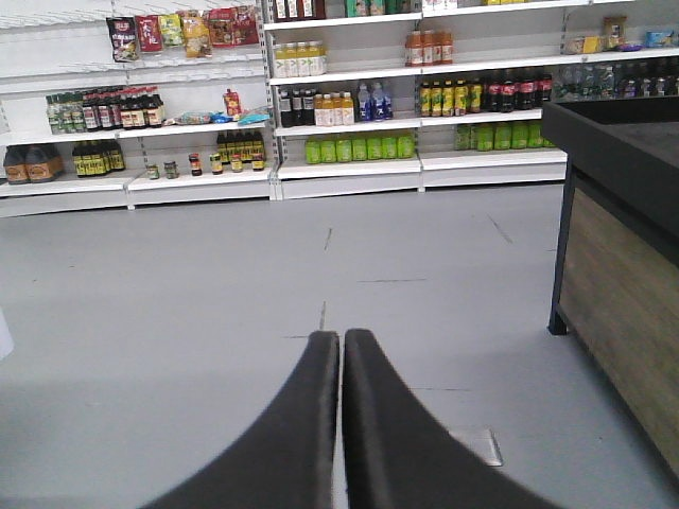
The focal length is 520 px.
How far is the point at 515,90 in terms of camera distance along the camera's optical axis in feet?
10.286

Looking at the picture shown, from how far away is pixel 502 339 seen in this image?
5.680ft

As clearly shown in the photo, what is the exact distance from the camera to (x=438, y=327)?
182.4 cm

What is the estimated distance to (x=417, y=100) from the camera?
3.368m

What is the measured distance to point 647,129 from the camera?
143.7 centimetres

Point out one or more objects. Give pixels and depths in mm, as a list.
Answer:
- wood-panelled counter [621,276]: 1264 mm

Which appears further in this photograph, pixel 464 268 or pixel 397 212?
pixel 397 212

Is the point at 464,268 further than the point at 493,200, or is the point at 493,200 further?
the point at 493,200

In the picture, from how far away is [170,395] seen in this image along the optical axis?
1.594 metres

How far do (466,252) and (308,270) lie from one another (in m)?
0.716

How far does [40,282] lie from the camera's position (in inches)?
94.80

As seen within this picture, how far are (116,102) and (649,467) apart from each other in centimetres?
320.1

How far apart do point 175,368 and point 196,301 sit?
446 mm

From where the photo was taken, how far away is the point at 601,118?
1526mm

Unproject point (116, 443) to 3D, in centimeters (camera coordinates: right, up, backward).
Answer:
(-59.2, -55.1, -141.8)

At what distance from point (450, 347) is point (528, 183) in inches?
72.19

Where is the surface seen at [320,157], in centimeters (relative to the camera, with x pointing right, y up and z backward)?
(-10.7, 52.2, -337.9)

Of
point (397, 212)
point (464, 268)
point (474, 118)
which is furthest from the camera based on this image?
point (474, 118)
